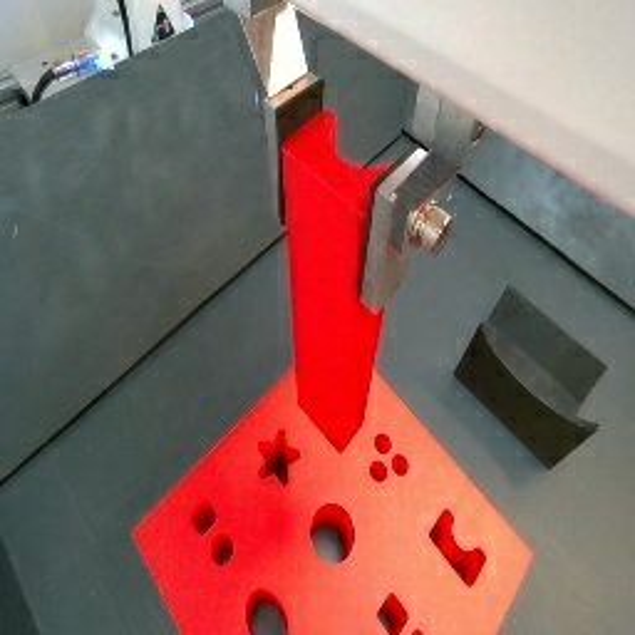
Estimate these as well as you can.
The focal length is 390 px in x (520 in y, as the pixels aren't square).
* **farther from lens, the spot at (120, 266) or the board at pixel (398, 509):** the spot at (120, 266)
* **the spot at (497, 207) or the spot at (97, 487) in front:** the spot at (97, 487)
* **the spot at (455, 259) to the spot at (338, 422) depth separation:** 12 inches
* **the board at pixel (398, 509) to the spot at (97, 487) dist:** 11 inches
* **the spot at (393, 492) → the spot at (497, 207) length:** 16 inches
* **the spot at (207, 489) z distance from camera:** 12 inches
